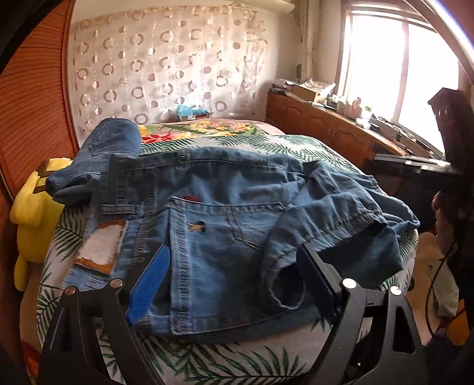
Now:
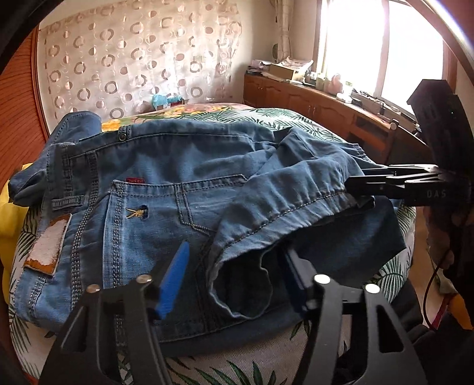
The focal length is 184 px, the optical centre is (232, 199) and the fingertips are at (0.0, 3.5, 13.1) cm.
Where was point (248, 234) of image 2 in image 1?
[294, 251]
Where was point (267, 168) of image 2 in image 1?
[300, 199]
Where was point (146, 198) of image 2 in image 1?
[202, 215]
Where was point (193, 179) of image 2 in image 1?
[239, 202]
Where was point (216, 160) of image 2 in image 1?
[258, 187]
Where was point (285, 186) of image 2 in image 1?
[317, 216]
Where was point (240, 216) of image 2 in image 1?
[285, 237]
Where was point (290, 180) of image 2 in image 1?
[320, 212]
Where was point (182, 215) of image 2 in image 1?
[236, 233]
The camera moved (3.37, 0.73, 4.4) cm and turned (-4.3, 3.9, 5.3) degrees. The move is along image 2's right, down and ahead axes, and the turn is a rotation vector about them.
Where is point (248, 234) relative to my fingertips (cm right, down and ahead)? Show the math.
Match in image 1: (294, 251)
Lens distortion: too large to triangulate
Depth ~ 10.3 cm
Right of the camera = (x - centre x) * depth / focal length = (248 - 232) * 10.3 / 184 = 0.9 cm
Down from the camera = (y - centre y) * depth / focal length = (234 - 199) * 10.3 / 184 = 2.0 cm
From the fingertips = (right, down, depth) - fingertips = (0.9, 2.0, 10.3) - (0.0, 3.5, 13.1) = (0.9, -1.5, -2.8) cm
Is that point where the fingertips would close? no
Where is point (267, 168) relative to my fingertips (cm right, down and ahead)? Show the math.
Match in image 1: (300, 199)
Lens distortion: too large to triangulate
Depth ~ 18.4 cm
Right of the camera = (x - centre x) * depth / focal length = (267 - 232) * 18.4 / 184 = 3.5 cm
Down from the camera = (y - centre y) * depth / focal length = (168 - 199) * 18.4 / 184 = -3.1 cm
From the fingertips = (right, down, depth) - fingertips = (3.5, -3.1, 18.4) - (0.0, 3.5, 13.1) = (3.5, -6.6, 5.3) cm
Is that point where the fingertips would close? no
